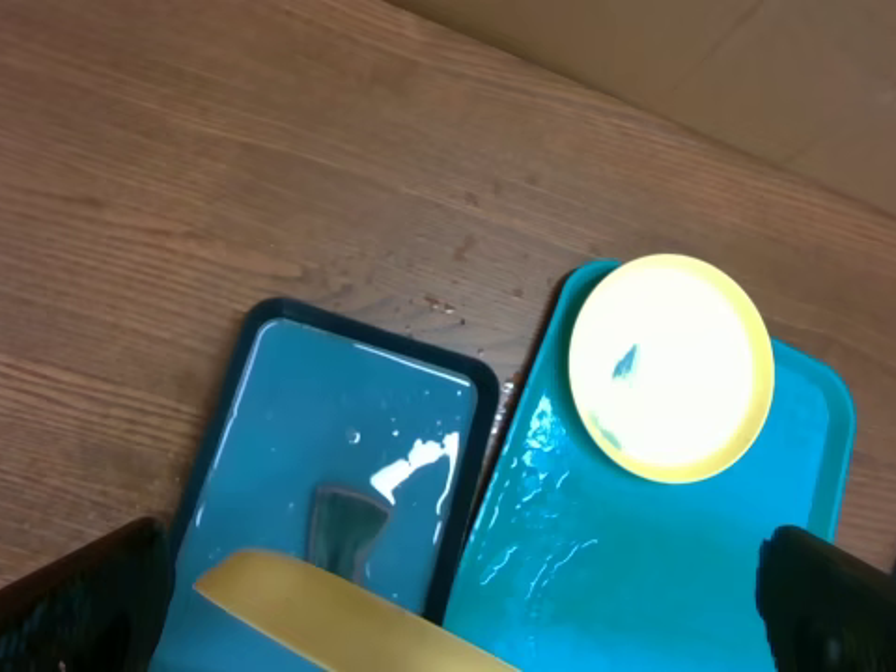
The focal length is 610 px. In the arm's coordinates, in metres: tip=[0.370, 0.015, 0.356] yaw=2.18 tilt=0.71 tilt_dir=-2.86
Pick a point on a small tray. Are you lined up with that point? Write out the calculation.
Small tray: at (336, 448)
Going straight down, the gripper lands at: (326, 485)
Error right in the image ≈ 0.006 m
Error up in the image ≈ 0.025 m
Image right, in the arm's axes = (cos(yaw), sin(yaw)) = (cos(2.18), sin(2.18)) = (-0.572, 0.820)
Image up, in the arm's axes = (-sin(yaw), cos(yaw)) = (-0.820, -0.572)
Move = error right × image right + error up × image up = 0.006 × (-0.572, 0.820) + 0.025 × (-0.820, -0.572) = (-0.024, -0.009) m
Goal = tip + move = (0.370, 0.015) + (-0.024, -0.009) = (0.346, 0.006) m
Length of the move = √((-0.024)² + (-0.009)²) = 0.026 m
Lined up (within 0.02 m)? 0.026 ≥ 0.02, so no
